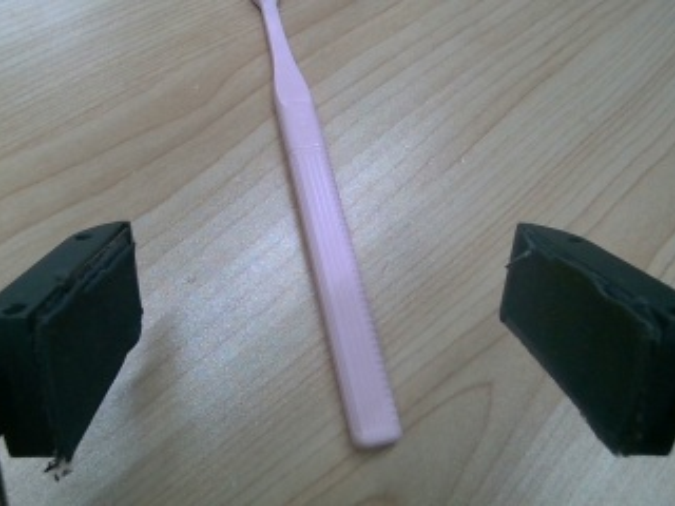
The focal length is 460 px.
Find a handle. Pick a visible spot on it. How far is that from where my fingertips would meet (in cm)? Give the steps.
Where the fingertips would meet: pixel (313, 233), depth ≈ 10.8 cm
Handle: pixel (332, 277), depth ≈ 13.2 cm
Ahead = object depth - fingertip depth = 13.2 - 10.8 = 2.4 cm
Right of the fingertips ≈ 0.6 cm
Down from the fingertips ≈ 1.2 cm
Distance = sqrt(ahead^2 + right^2 + down^2) = sqrt(2.4^2 + 0.6^2 + 1.2^2) = 2.7 cm
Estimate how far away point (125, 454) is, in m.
0.11
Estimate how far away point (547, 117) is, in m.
0.17
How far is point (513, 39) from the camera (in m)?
0.18
